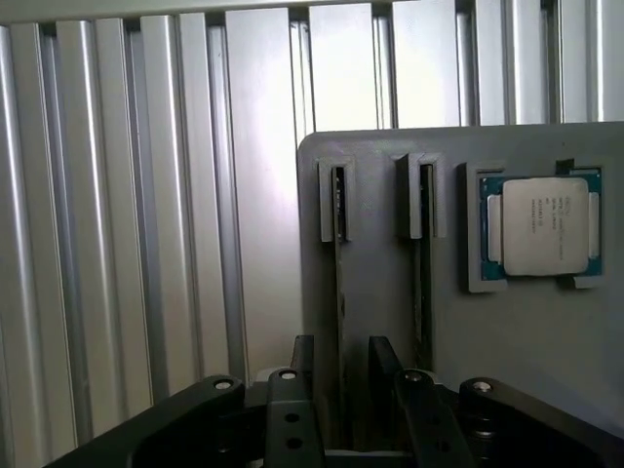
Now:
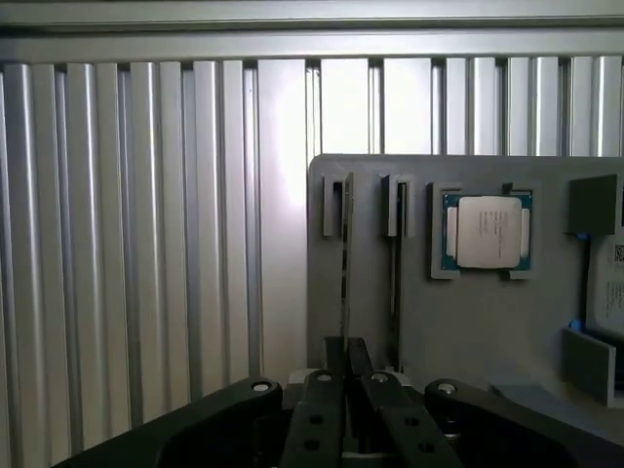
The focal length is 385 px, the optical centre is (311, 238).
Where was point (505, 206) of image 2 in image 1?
[566, 190]
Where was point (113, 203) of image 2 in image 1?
[43, 207]
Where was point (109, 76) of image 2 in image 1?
[29, 40]
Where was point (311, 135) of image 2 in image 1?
[300, 107]
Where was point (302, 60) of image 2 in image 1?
[284, 10]
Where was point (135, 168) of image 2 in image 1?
[69, 160]
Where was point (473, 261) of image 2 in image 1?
[525, 267]
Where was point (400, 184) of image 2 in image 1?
[423, 166]
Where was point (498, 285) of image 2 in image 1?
[557, 296]
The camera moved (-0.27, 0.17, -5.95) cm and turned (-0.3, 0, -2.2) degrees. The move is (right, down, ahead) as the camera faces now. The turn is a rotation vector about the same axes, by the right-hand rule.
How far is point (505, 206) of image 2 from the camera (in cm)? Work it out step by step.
Match in image 1: (566, 190)
Lens distortion: small
With the camera's turn undone = (566, 190) rotated by (0.3, 0, 2.2) degrees = (568, 198)
Shift in x = 568 - 505 = 63 px
Pixels from centre = 568 - 311 = 257 px
Depth = (focal length * move right - pixels from centre * move ahead) / shift = (385 * (-0.27) - 257 * (-5.95)) / 63 = (-103.95 - (-1529.15)) / 63 = 1425.2 / 63 = 22.6 cm
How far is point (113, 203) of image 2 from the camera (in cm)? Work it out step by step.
Match in image 1: (43, 207)
Lens distortion: small
With the camera's turn undone = (43, 207) rotated by (0.3, 0, 2.2) degrees = (44, 195)
Shift in x = 44 - 113 = -69 px
Pixels from centre = 44 - 311 = -267 px
Depth = (focal length * move right - pixels from centre * move ahead) / shift = (385 * (-0.27) - (-267) * (-5.95)) / (-69) = (-103.95 - 1588.65) / (-69) = -1692.6 / (-69) = 24.5 cm
